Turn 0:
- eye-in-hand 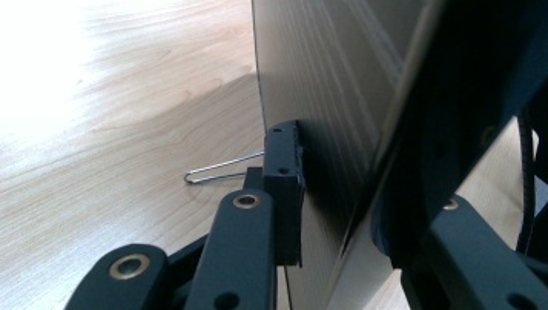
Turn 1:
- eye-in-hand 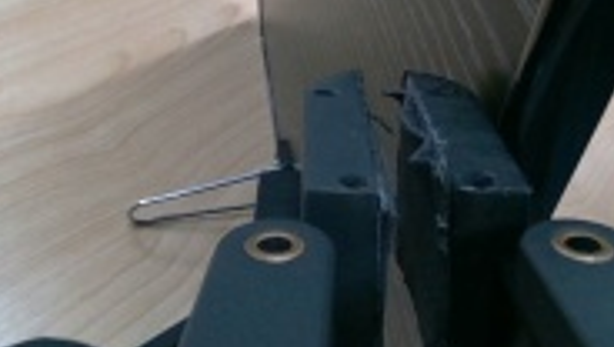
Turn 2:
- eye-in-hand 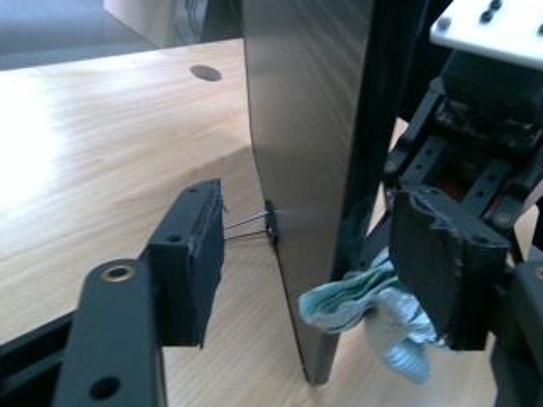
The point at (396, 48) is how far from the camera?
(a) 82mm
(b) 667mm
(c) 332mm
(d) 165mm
a
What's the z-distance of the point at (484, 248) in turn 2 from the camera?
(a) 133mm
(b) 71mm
b
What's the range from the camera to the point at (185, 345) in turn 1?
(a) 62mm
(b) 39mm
a
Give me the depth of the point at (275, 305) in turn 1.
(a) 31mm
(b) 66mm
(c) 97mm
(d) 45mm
b
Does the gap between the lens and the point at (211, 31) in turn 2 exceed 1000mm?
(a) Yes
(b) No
a
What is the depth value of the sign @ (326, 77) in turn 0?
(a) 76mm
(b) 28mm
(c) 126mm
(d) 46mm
a
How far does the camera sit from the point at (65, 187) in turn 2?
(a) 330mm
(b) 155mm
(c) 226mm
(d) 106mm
a
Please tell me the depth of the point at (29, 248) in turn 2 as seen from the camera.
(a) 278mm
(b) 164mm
a
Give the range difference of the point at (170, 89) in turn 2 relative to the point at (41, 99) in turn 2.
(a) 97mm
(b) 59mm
a
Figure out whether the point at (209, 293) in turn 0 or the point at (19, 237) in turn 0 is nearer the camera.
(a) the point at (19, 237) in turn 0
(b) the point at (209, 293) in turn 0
b
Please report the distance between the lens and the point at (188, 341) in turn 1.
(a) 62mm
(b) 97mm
a
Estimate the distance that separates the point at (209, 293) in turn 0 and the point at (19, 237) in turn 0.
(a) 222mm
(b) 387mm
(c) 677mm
a
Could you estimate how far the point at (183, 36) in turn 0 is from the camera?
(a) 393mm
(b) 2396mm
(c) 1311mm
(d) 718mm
a
